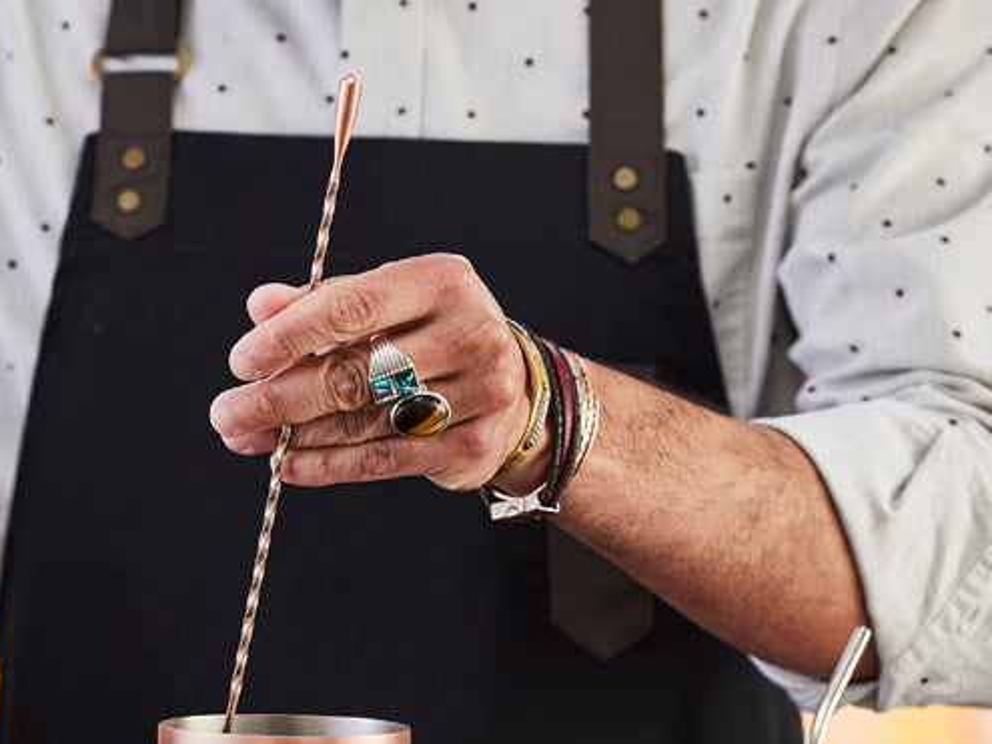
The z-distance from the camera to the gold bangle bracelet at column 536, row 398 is 1.00 metres.
